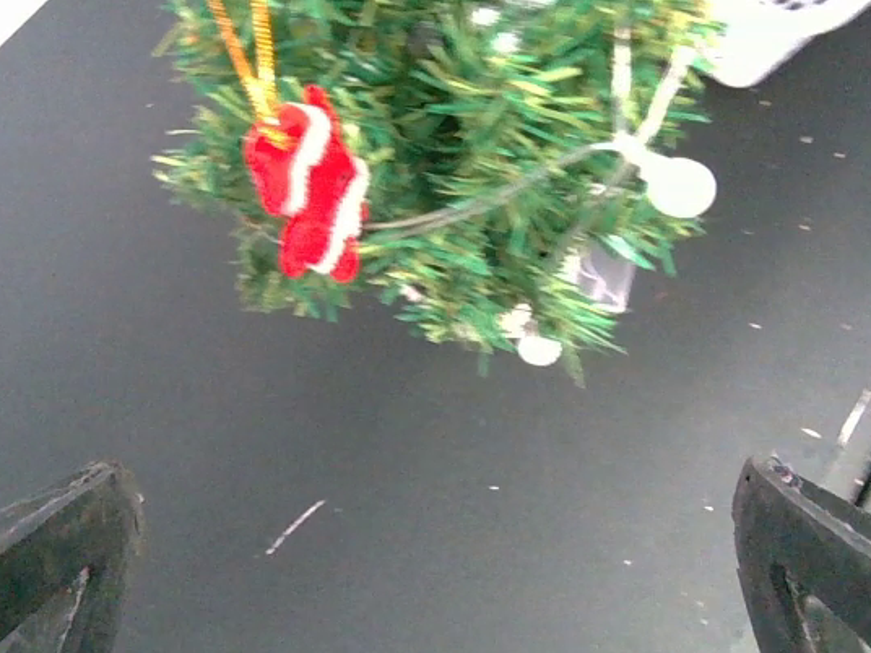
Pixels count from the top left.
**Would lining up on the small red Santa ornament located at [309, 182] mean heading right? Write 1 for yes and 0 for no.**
0

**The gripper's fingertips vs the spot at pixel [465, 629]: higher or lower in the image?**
Higher.

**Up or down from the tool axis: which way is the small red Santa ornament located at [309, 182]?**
Up.

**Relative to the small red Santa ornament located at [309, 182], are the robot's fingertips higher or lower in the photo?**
Lower.

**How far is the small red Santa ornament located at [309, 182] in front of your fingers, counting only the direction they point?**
Around 7.1 centimetres.

